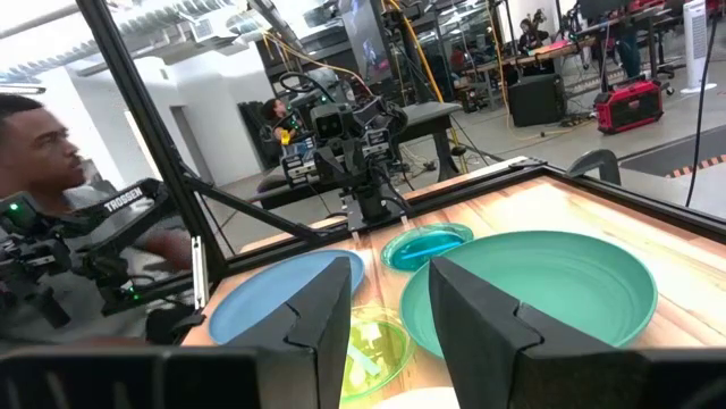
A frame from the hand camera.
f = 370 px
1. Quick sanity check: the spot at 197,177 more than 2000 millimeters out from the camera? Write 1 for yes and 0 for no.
0
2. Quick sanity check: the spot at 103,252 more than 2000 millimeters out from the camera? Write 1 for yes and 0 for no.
0
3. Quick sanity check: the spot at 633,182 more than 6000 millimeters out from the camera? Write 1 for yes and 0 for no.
0
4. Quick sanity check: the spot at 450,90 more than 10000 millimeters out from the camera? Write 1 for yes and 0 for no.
0
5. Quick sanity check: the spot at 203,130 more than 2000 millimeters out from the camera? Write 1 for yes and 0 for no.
1
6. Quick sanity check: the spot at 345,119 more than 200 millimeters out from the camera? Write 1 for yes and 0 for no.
1
